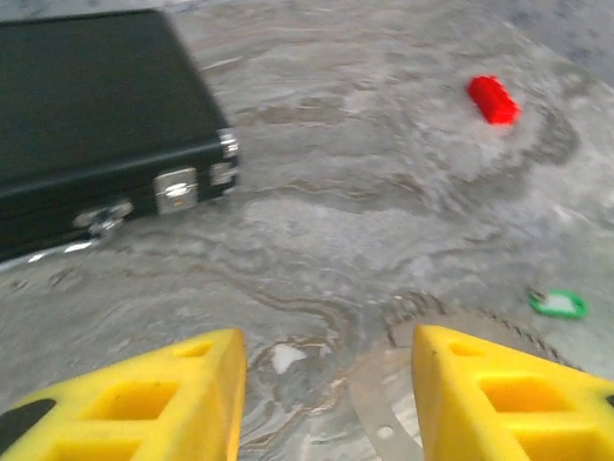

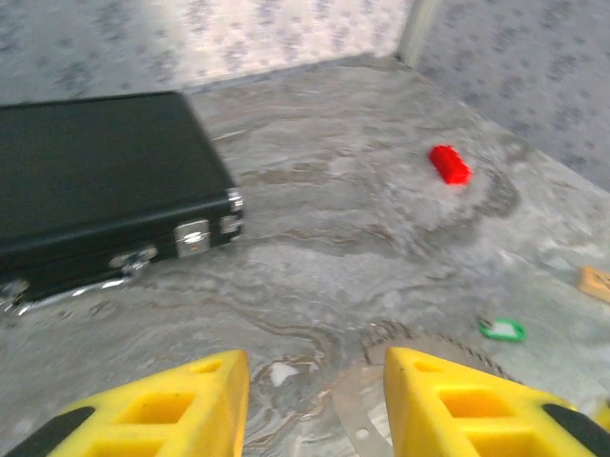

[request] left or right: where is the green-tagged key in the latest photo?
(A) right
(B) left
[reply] A
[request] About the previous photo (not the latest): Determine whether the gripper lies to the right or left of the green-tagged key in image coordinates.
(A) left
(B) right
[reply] A
